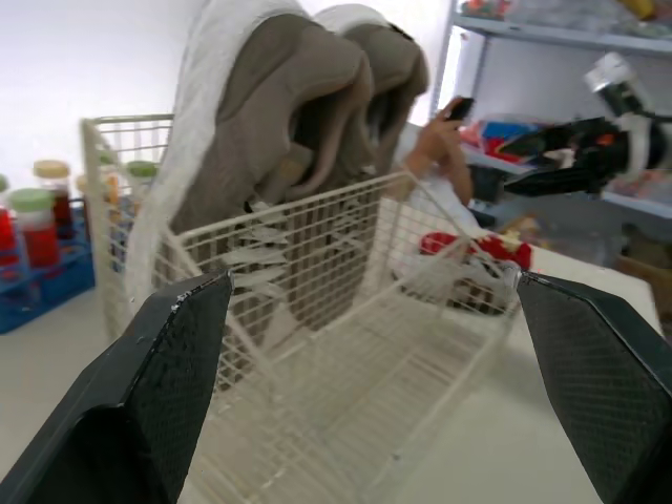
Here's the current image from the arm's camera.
Q1. camera to point [194, 393] distance pls
Answer in cm. Number only.
A1. 7.7

Q2. In this picture, how far from the camera is point [43, 231] in cm? Number only.
A2. 40.1

Q3. I'd like to know which is nearer the camera: point [67, 295] or point [258, 293].
A3. point [258, 293]

Q4. Estimate the camera's range to point [441, 145]. Answer in cm. Number only.
A4. 103.3

Q5. distance camera point [403, 425]
Answer in cm. Number only.
A5. 35.7

Q6. the depth at point [595, 179] in cm? Number only.
A6. 39.5

